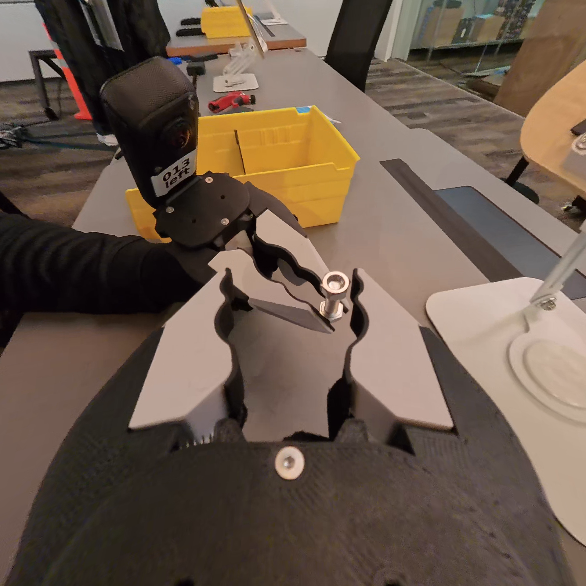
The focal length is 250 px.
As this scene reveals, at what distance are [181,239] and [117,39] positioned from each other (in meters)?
1.77

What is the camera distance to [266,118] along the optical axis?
42.5 cm

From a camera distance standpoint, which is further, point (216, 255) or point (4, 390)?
point (4, 390)

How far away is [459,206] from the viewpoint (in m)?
0.41

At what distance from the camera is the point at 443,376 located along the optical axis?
0.237 ft

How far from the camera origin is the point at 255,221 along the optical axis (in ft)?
0.66

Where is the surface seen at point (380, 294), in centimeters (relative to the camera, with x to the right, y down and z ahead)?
(3.8, 0.1, 10.8)

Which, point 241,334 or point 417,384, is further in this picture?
point 241,334

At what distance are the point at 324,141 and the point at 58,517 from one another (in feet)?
1.54

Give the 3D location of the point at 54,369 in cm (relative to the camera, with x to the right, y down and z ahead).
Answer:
(-24.8, 8.0, 25.6)

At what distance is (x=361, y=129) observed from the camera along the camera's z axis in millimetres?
631

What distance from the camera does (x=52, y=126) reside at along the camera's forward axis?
8.456ft

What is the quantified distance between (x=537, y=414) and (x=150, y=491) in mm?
303

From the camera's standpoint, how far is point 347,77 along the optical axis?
1.22 meters

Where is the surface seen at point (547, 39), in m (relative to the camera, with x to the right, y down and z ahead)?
(2.178, -2.165, 2.103)

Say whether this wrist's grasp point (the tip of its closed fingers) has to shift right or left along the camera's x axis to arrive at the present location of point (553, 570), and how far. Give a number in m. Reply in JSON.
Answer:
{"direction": "right", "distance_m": 0.042}

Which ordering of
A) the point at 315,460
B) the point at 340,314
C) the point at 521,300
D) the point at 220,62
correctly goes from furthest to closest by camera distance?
the point at 220,62 → the point at 521,300 → the point at 340,314 → the point at 315,460

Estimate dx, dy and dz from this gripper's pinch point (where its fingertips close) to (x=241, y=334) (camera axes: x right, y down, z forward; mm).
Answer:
(-59, 61, 124)

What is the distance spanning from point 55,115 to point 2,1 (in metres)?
1.60

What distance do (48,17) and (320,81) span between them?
1635 mm

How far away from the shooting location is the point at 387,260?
0.34m

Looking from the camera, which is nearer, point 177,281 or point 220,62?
point 177,281

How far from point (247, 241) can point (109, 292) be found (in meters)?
0.18

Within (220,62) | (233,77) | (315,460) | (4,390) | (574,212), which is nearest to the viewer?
(315,460)

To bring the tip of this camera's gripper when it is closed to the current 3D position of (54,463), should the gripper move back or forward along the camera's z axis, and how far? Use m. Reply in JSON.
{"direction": "back", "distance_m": 0.100}

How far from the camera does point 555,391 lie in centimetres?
22.0

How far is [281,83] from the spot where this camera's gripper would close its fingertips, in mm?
1115
